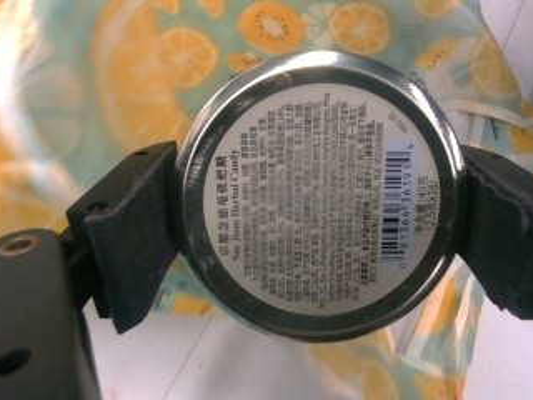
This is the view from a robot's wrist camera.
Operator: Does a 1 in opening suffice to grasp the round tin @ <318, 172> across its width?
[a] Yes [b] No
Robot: [b]
